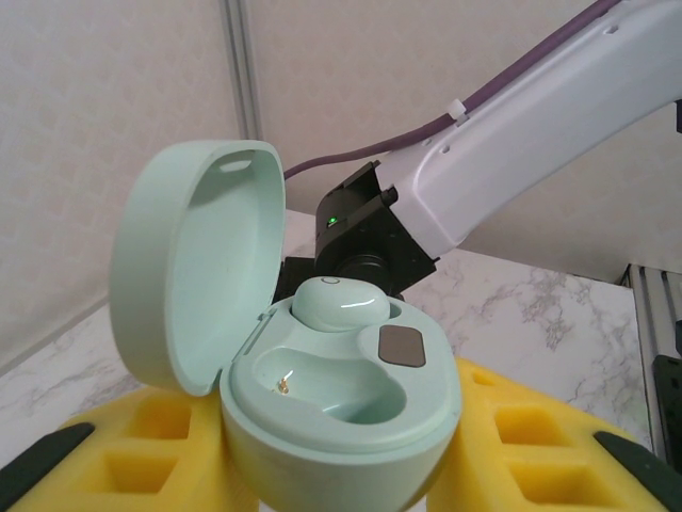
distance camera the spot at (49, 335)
0.573 meters
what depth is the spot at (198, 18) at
0.689 meters
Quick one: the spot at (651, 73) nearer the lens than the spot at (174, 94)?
yes
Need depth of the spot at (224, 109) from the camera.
0.800 meters
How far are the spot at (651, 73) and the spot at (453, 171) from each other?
0.102 meters
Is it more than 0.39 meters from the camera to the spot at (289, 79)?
yes
